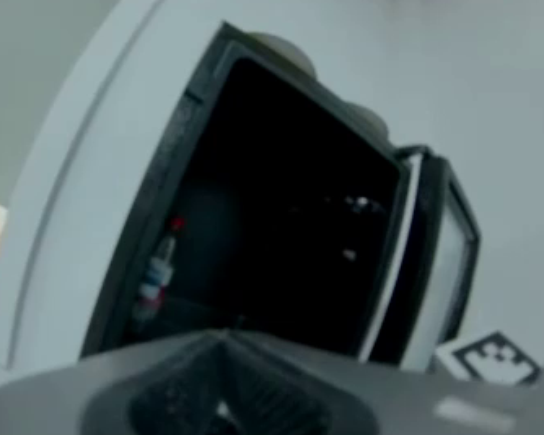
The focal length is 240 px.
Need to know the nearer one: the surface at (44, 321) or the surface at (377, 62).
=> It looks like the surface at (44, 321) is nearer.
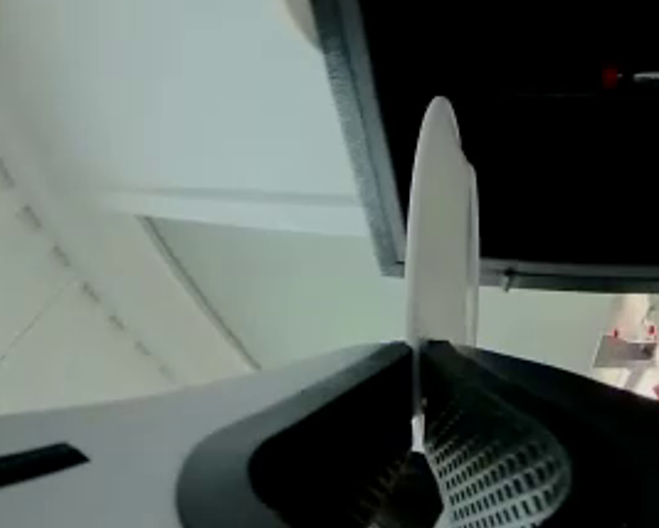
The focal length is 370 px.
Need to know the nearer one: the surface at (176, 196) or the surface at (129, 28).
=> It looks like the surface at (129, 28) is nearer.
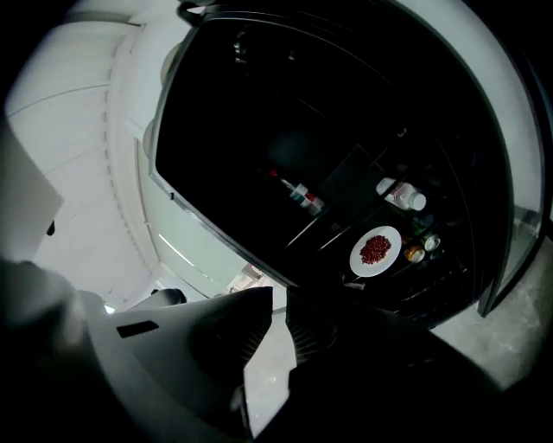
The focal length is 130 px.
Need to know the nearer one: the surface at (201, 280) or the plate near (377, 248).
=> It looks like the plate near (377, 248) is nearer.
